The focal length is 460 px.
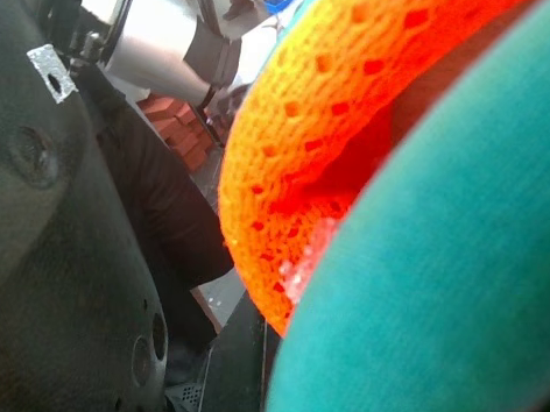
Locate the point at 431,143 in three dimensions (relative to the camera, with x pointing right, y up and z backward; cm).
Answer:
(1.8, 0.7, -5.2)

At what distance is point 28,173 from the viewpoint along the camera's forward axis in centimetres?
17.0

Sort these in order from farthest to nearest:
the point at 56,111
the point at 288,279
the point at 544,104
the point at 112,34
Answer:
the point at 112,34
the point at 56,111
the point at 288,279
the point at 544,104

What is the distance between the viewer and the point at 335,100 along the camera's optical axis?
61 mm

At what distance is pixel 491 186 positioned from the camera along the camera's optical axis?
1.94 inches

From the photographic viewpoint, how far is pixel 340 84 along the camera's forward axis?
0.196 ft

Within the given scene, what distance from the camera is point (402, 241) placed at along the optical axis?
0.054 meters

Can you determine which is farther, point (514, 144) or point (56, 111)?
point (56, 111)

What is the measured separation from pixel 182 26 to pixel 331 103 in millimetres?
271

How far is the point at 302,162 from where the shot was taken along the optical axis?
0.065 metres

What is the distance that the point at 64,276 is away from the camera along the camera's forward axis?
18.2 centimetres

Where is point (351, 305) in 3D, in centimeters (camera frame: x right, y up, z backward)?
(0.9, -1.2, -5.7)

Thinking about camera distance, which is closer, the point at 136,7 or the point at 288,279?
the point at 288,279

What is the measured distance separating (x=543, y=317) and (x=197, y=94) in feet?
0.997

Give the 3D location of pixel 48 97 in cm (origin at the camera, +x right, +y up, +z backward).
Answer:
(-9.3, 4.5, -19.0)

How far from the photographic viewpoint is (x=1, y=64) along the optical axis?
172 millimetres

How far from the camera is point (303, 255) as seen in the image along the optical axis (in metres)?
0.070

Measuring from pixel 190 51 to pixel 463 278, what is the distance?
11.44 inches

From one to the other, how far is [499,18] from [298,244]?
1.57 inches

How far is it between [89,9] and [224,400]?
262 millimetres

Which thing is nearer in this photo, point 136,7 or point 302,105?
point 302,105

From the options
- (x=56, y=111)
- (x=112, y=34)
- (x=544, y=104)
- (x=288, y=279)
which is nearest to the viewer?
(x=544, y=104)
